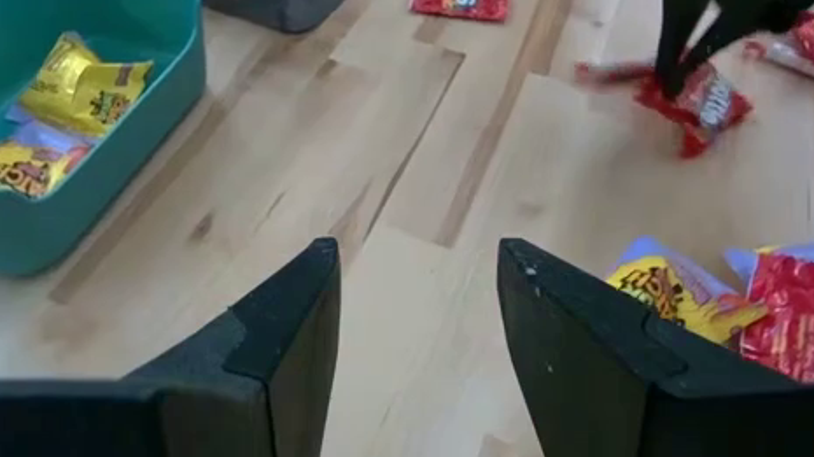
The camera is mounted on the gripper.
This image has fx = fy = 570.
- how much further does the gripper need to advance to be level with the packet at <708, 105>
Measure in inches. A rough figure will do. Digits only.
= 10
- quick check: the packet at <708, 105> left or right of the tool tip
= right
